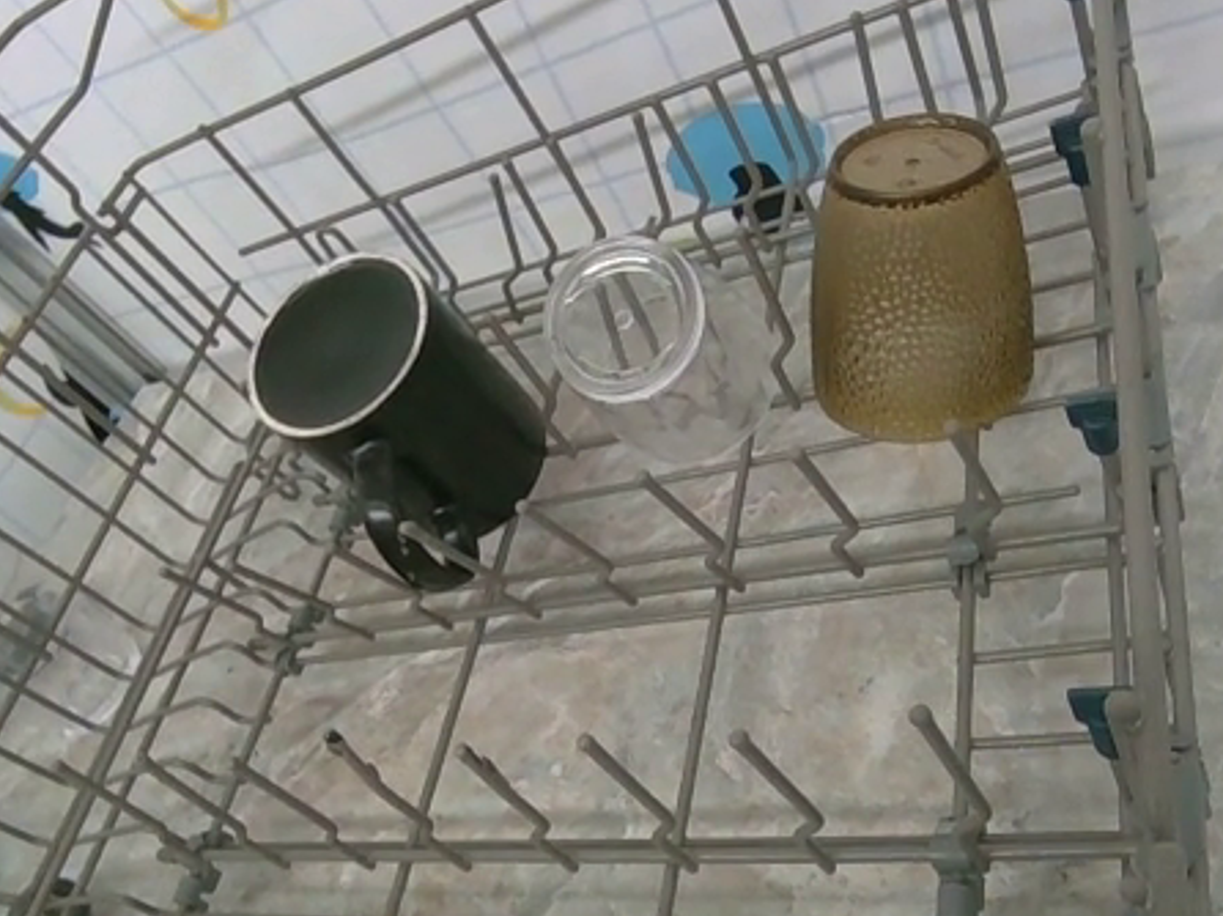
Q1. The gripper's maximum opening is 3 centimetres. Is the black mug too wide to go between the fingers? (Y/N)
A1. Y.

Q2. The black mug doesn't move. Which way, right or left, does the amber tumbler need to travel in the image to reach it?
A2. Left.

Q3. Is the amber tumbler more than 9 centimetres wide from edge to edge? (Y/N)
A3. N.

